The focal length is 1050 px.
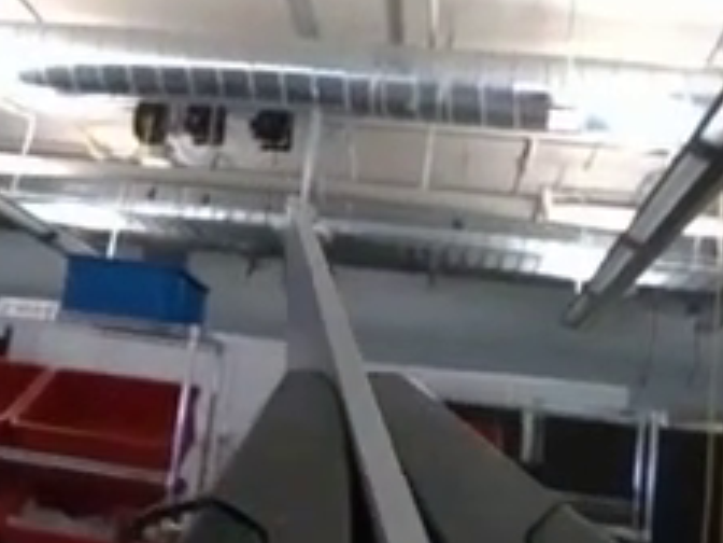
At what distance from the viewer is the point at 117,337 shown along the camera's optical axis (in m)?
3.62

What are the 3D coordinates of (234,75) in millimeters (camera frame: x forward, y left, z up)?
(3964, 495, 750)

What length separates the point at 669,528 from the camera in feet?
14.59

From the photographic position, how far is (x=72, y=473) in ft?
11.00

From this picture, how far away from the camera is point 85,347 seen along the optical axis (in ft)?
11.92

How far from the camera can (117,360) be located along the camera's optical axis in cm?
360.6

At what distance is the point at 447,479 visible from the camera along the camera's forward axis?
8.0 centimetres

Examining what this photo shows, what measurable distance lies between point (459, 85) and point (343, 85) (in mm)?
437

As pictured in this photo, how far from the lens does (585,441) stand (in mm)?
4561

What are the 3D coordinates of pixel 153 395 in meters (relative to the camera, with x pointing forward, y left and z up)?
(3.486, 0.706, -0.417)

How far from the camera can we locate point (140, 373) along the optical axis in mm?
3581

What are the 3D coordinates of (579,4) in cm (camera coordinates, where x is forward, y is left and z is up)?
(377.5, -76.8, 95.2)

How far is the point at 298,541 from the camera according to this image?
69 millimetres
